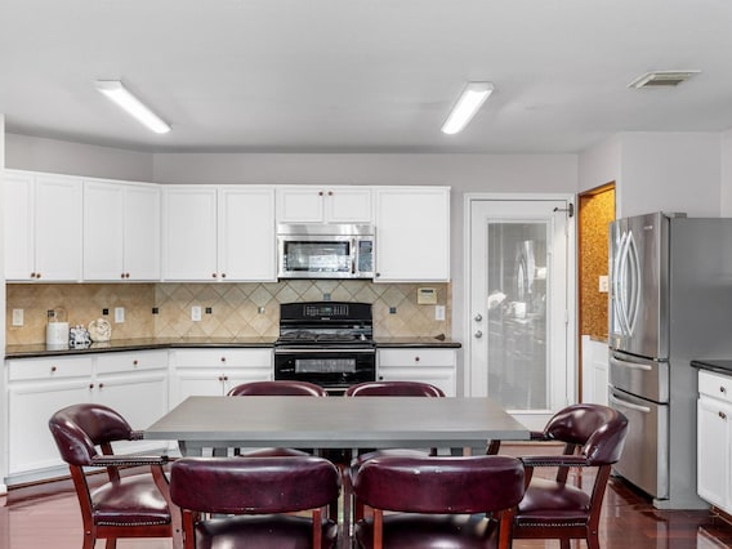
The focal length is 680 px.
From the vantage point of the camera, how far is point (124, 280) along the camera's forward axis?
208 inches

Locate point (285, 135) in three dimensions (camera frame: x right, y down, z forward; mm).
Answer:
(-608, -1046, 5134)

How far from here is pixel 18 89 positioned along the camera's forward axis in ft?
12.7

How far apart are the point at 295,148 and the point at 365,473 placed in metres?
3.99

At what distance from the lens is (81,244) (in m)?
5.04

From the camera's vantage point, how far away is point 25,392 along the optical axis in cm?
452

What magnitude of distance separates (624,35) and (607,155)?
90.9 inches

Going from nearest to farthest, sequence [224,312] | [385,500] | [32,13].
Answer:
[385,500] → [32,13] → [224,312]

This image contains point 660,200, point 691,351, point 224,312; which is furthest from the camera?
point 224,312

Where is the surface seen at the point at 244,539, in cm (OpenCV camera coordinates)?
(-40, 86, 221)

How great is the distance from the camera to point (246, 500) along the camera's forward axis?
6.50 ft

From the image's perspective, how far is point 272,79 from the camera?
3.69 meters

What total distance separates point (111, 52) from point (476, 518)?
2615mm

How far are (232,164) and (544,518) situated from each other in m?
4.25

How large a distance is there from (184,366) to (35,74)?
2.51 metres

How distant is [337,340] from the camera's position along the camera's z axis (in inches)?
214

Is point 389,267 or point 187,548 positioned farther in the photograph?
point 389,267

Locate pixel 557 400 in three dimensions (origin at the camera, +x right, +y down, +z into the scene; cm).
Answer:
(164, 108, 587)

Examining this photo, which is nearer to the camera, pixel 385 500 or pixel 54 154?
pixel 385 500

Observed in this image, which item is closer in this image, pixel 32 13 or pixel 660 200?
pixel 32 13

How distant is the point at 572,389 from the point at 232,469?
4.46 meters

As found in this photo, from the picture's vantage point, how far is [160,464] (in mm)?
2503

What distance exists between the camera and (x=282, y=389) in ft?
11.7
